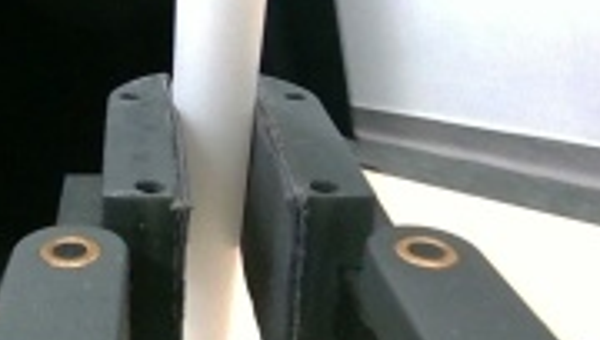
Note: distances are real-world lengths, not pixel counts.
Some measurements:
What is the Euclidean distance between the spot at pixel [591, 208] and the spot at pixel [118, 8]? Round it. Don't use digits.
One hundred nine centimetres.

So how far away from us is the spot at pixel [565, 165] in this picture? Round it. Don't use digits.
One hundred seventy-nine centimetres.

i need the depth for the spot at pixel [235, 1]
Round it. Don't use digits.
Eight centimetres.

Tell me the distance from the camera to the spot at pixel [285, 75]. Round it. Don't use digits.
One hundred eighty-seven centimetres.

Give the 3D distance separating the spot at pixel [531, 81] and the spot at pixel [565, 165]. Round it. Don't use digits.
Twenty centimetres.

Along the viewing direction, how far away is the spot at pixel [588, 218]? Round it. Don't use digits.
One hundred sixty-five centimetres.

